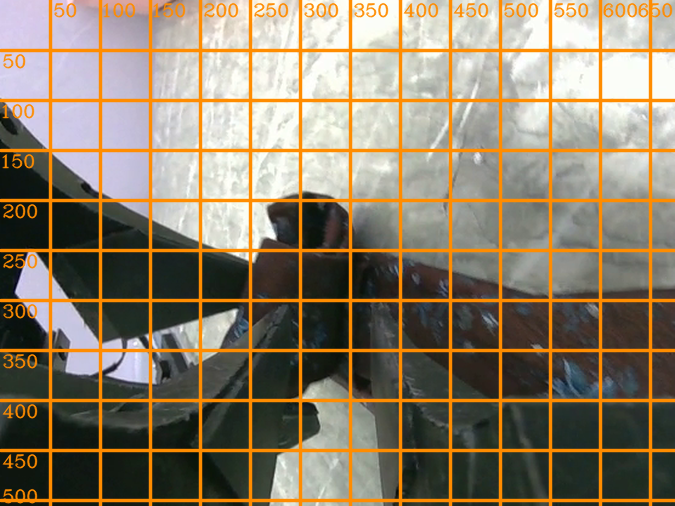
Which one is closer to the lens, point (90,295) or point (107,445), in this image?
point (107,445)
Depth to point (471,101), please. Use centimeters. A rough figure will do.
roughly 15cm
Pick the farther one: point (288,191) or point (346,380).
point (288,191)
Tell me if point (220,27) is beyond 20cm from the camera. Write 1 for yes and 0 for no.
1
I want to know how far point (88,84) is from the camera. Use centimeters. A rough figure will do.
roughly 57cm
